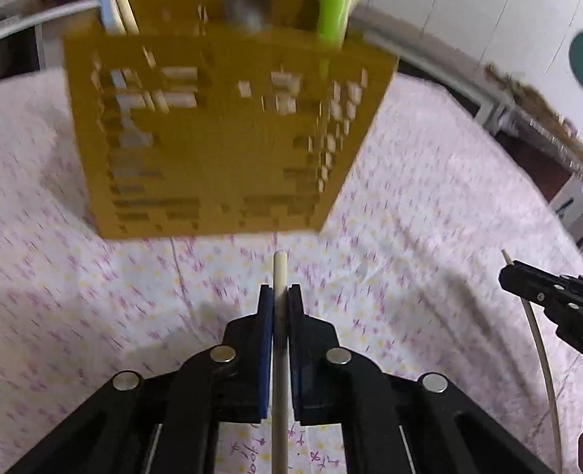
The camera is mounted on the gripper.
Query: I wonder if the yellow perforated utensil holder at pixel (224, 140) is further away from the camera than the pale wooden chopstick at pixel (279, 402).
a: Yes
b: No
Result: a
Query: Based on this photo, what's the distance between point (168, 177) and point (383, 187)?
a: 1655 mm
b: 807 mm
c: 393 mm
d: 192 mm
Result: d
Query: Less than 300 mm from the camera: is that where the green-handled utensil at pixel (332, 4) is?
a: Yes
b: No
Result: a
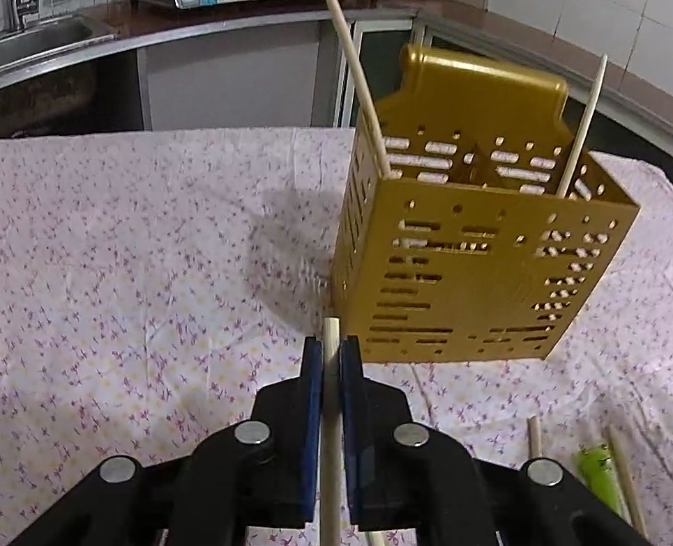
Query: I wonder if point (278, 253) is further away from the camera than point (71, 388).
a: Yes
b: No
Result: a
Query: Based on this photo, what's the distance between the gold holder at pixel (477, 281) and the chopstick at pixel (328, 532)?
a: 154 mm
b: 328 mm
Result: a
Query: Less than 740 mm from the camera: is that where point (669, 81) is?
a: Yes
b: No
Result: b
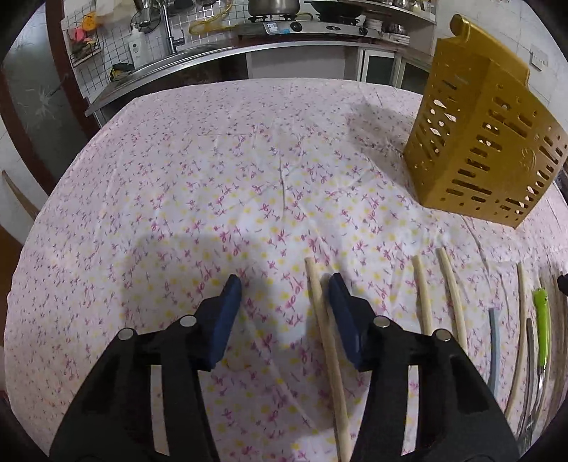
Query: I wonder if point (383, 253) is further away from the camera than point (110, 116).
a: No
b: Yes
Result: a
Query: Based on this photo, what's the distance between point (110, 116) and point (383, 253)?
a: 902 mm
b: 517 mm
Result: a
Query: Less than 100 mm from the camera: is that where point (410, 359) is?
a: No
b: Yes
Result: b
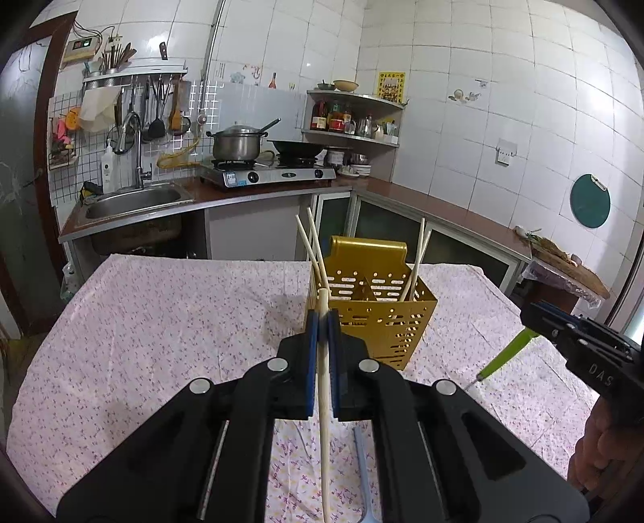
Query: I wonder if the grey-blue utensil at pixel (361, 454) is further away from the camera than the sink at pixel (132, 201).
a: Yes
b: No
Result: b
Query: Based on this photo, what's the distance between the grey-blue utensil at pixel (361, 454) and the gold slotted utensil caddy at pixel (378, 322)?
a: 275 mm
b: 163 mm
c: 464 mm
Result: b
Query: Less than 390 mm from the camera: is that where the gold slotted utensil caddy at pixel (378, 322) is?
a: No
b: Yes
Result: b
